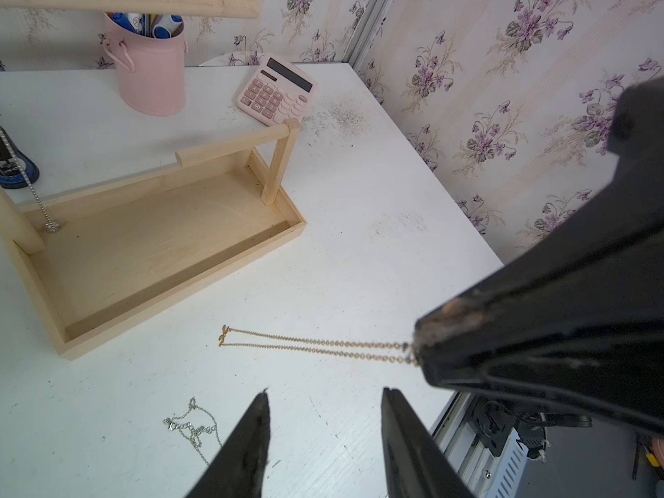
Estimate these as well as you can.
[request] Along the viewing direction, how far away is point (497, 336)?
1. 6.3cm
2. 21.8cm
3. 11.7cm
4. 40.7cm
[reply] 1
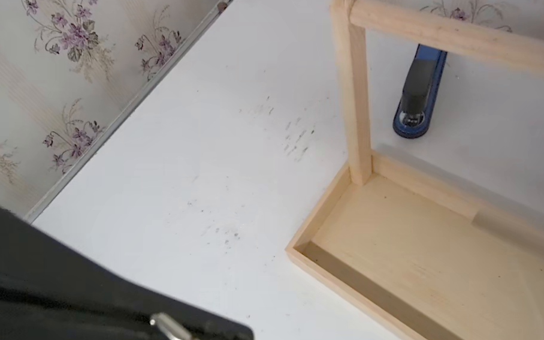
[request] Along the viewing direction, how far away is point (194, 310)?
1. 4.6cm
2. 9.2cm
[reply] 2
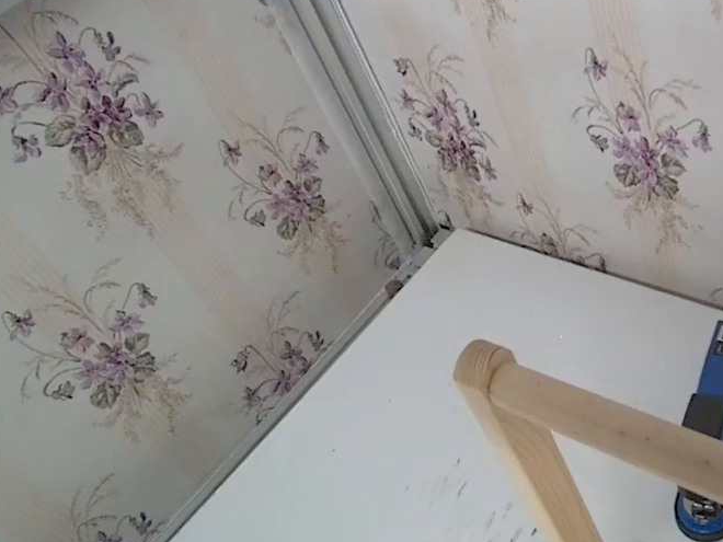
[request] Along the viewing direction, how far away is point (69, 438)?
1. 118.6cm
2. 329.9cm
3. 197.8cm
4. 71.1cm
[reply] 4
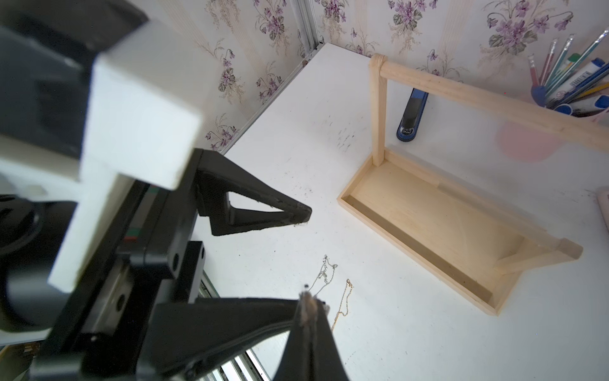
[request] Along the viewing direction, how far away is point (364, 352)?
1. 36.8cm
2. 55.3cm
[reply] 1
